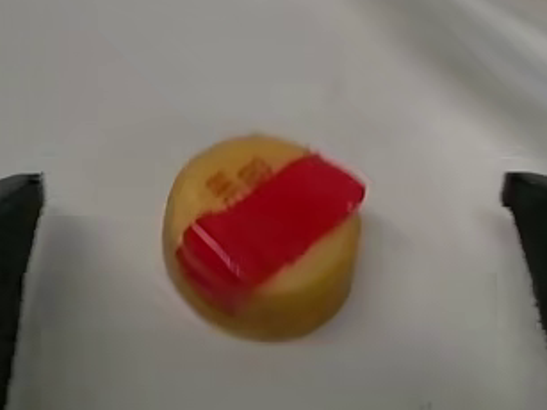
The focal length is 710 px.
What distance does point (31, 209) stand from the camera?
92mm

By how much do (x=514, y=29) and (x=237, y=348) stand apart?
96 mm

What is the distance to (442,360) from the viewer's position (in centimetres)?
10.7

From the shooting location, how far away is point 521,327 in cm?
11.0

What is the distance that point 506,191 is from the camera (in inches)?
4.21

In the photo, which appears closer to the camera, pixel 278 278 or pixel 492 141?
pixel 278 278

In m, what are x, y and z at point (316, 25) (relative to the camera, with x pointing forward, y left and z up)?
(0.151, -0.010, 0.039)

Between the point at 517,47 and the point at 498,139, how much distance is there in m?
0.028

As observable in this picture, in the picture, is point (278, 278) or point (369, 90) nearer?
point (278, 278)

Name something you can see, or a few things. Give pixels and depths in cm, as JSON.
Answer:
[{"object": "yellow cap", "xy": [262, 232], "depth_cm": 10.2}]

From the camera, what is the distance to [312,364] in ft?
0.351

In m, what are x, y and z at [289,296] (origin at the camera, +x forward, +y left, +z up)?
(0.100, -0.002, -0.013)

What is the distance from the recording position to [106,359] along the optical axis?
104mm

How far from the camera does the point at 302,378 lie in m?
0.106

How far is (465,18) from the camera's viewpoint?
0.156 metres

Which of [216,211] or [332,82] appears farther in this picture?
[332,82]

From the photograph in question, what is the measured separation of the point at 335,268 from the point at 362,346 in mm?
14
